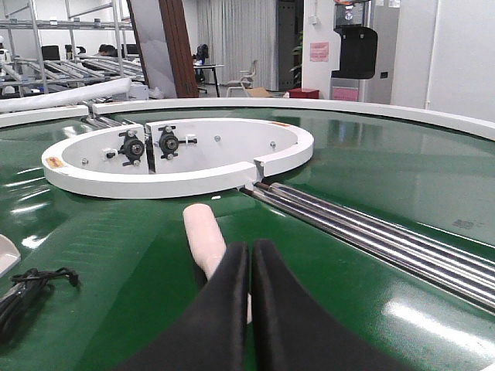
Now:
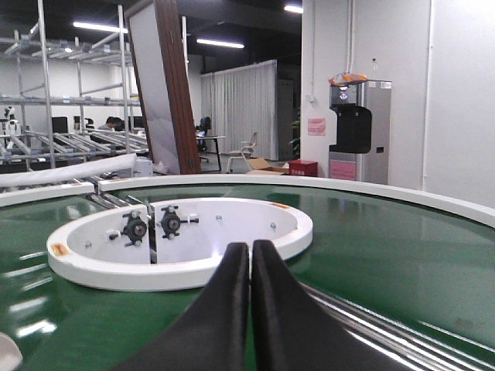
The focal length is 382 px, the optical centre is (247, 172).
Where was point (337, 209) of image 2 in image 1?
[338, 129]
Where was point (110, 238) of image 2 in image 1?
[108, 156]
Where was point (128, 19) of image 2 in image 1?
out of view
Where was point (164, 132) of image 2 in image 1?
[158, 55]
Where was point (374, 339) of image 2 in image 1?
[372, 237]
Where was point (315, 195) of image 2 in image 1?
[316, 117]
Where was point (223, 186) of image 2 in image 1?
[221, 110]
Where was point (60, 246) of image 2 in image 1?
[55, 160]
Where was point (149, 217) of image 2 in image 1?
[146, 137]
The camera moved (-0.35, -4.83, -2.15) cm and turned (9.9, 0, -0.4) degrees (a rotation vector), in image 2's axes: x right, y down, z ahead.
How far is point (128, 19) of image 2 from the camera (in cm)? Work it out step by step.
Match in image 1: out of view, so can't triangulate
Depth ≈ 225.6 cm
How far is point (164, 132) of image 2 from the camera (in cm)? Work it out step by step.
Match in image 1: (158, 55)
Lens distortion: small
With the camera's turn undone = (158, 55) rotated by (-9.9, 0, 0.4) degrees = (162, 124)
Parallax in y = 124 − 132 = -8 px, too small to triangulate
Depth ≈ 227.5 cm
